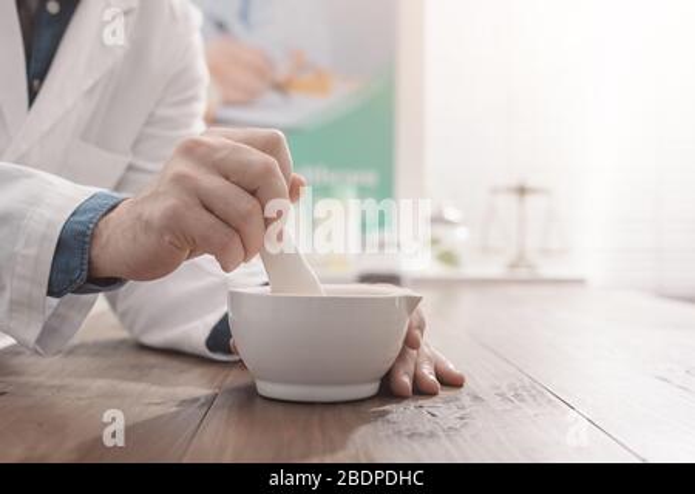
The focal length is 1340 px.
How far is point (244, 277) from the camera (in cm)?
149.6
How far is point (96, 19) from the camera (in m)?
1.544
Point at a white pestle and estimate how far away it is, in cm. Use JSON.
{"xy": [291, 270], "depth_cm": 116.4}
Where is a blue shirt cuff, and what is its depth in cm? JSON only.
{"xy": [79, 250], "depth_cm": 115.1}
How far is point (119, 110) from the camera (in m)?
1.656
